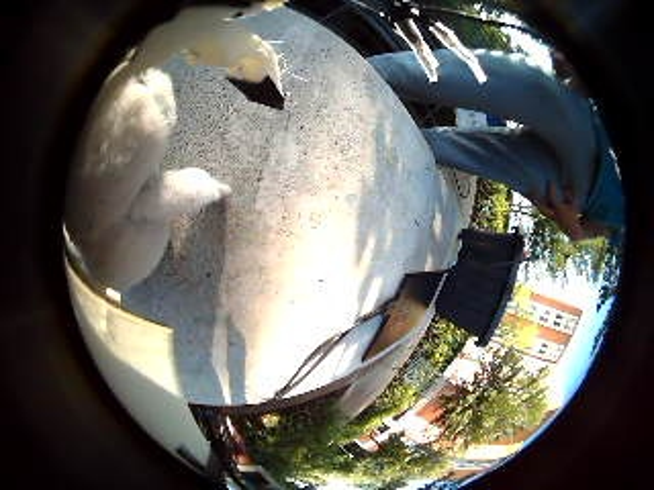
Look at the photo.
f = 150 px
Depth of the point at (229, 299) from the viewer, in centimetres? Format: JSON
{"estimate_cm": 10.7}

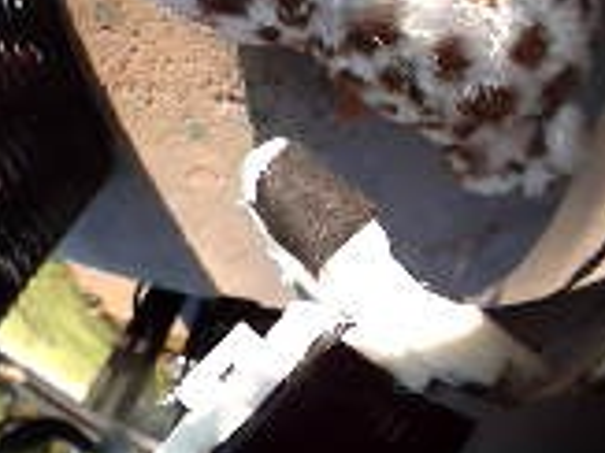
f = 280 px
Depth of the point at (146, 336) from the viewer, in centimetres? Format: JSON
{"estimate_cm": 34.7}

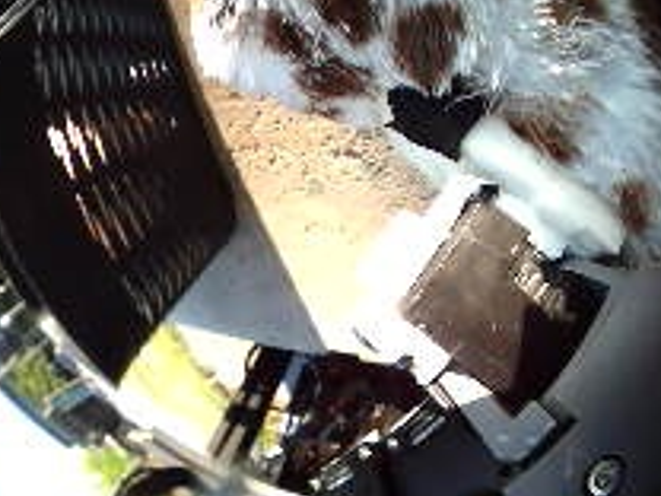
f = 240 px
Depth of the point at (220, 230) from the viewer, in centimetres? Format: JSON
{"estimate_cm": 15.8}

